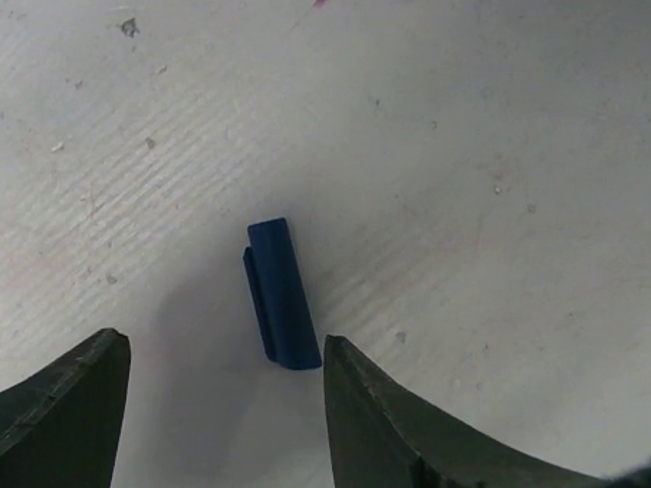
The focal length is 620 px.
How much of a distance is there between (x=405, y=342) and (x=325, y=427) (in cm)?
3.4

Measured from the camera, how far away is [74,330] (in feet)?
0.552

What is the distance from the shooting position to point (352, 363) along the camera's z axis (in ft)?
0.392

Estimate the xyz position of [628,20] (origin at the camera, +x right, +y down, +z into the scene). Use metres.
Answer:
(0.082, -0.061, 0.184)

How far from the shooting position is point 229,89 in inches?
6.72

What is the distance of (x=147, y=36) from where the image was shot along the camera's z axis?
167 mm

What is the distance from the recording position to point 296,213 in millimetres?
175

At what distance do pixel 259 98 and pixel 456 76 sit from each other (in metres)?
0.054

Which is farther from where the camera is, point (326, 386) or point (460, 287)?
point (460, 287)

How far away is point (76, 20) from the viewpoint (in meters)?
0.164

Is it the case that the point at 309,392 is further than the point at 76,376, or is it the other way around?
the point at 309,392

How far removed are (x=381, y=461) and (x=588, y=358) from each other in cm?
12.6

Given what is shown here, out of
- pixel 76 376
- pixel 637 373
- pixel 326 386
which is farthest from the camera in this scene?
pixel 637 373

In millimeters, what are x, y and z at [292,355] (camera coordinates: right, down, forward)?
(-10, 31, 172)

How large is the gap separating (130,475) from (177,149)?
0.095m

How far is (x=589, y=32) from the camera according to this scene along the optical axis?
0.183 meters

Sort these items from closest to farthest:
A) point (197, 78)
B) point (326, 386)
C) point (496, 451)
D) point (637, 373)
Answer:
point (496, 451) → point (326, 386) → point (197, 78) → point (637, 373)

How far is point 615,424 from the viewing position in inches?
7.51

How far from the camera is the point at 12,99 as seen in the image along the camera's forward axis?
0.163m

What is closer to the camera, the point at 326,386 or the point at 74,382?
the point at 74,382

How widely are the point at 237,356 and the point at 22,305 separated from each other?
6.3cm

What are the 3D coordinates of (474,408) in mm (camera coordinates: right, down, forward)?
(43, 48, 185)

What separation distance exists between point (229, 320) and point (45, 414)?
0.290ft
